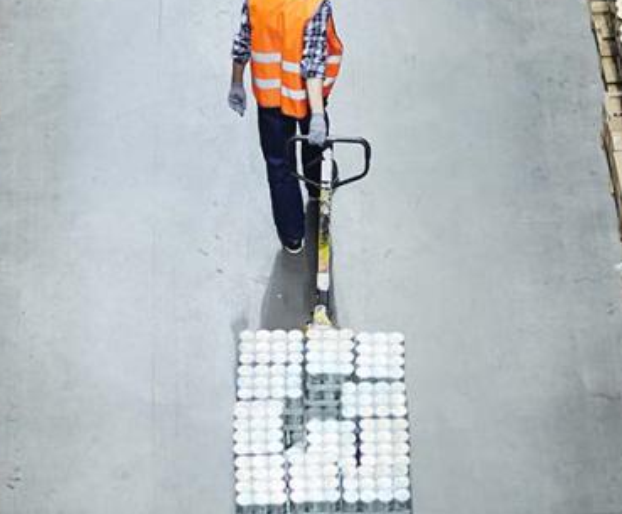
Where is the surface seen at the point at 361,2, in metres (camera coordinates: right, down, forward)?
(0.30, -1.50, 14.07)

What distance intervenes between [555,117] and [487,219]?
2.92ft

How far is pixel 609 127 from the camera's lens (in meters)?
13.0

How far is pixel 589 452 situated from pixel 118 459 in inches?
90.9

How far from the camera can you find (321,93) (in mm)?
11831

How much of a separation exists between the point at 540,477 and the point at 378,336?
1148mm

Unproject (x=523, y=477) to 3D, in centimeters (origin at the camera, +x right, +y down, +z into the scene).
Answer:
(103, 107, 1167)

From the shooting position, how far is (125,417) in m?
11.9

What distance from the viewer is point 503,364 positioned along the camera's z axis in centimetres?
1214

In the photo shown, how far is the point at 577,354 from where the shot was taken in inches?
479

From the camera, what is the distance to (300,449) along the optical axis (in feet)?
35.6

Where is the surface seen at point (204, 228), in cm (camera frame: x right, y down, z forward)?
(-57, -15, 1281)

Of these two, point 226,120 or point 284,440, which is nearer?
point 284,440

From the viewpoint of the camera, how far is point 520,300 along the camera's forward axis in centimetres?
1243

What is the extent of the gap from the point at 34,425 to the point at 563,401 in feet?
8.66

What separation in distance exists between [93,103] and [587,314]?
10.2 ft

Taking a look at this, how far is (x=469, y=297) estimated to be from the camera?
40.9 feet

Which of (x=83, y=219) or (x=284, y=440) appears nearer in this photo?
(x=284, y=440)

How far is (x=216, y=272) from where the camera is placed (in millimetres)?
12596

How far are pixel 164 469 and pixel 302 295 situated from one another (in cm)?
132
